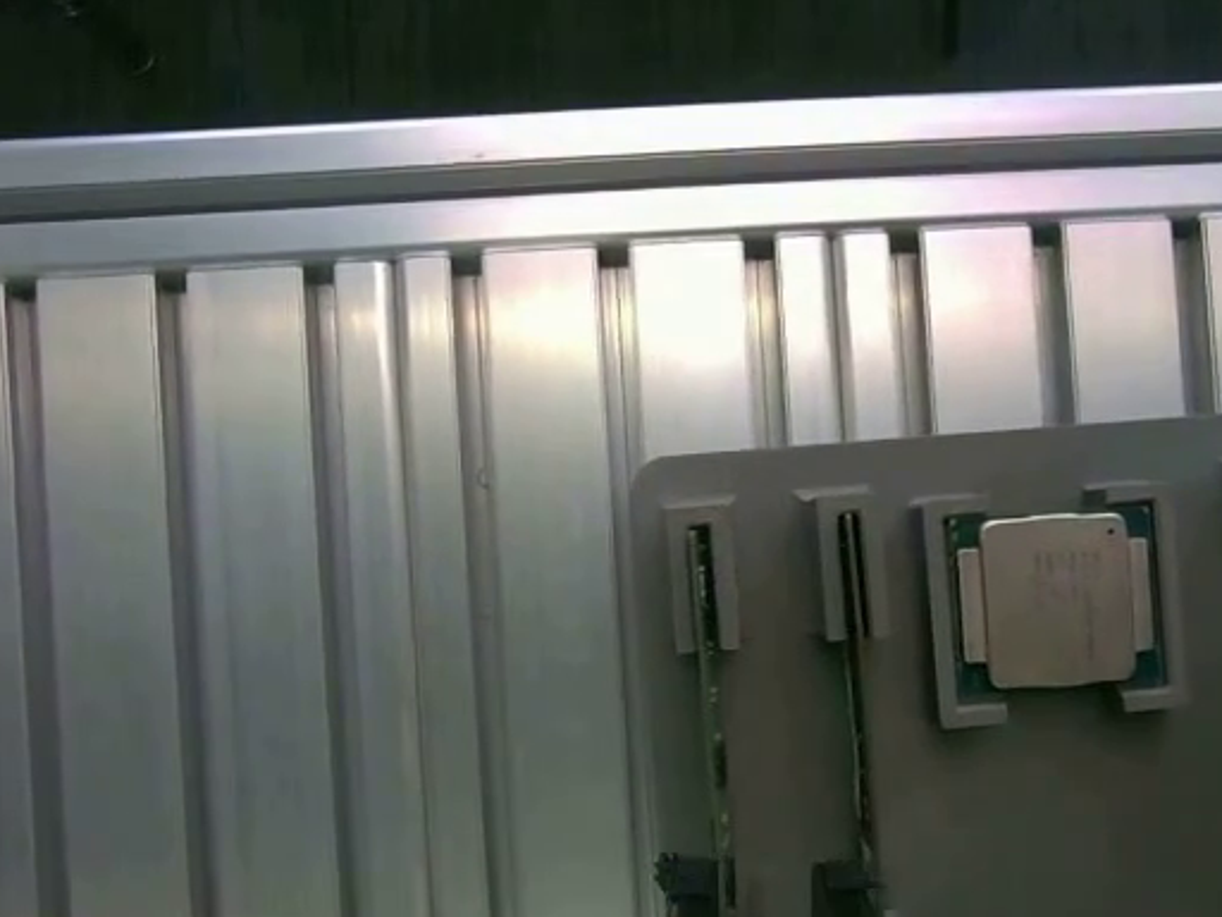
Input: The square silver processor at (1058, 581) — how wide is it in reality? Use cm.
Output: 3.7 centimeters
